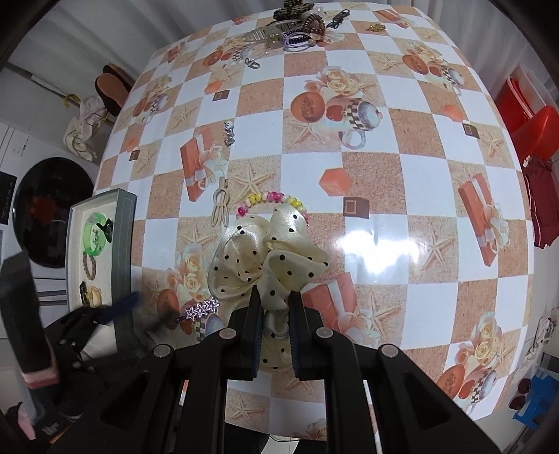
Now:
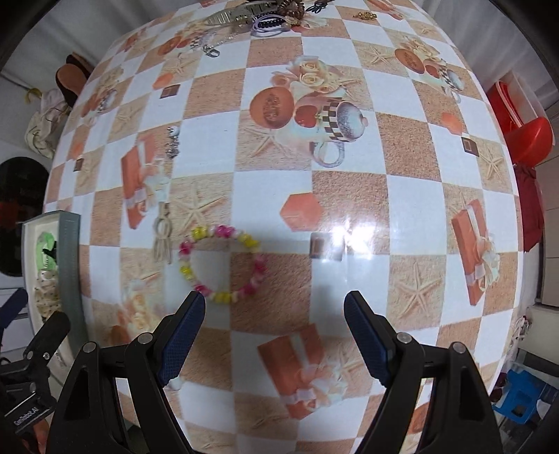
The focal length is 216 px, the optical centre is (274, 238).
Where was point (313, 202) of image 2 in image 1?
[344, 174]
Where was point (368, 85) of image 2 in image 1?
[381, 87]
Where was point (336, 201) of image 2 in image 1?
[361, 173]
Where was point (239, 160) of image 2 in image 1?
[285, 146]
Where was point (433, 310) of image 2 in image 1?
[450, 266]
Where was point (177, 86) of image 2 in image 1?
[227, 91]
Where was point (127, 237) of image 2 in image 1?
[186, 209]
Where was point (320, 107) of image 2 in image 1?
[345, 106]
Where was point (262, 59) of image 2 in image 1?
[295, 70]
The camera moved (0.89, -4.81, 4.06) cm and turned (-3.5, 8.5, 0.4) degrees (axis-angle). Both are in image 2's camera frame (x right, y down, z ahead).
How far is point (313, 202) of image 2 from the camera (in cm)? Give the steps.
Same point in image 1: (344, 174)
Lens distortion: too large to triangulate
Estimated depth ≈ 16.3 cm
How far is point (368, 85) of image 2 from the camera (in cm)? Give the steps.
Same point in image 1: (381, 87)
Lens distortion: too large to triangulate
Estimated depth ≈ 16.3 cm
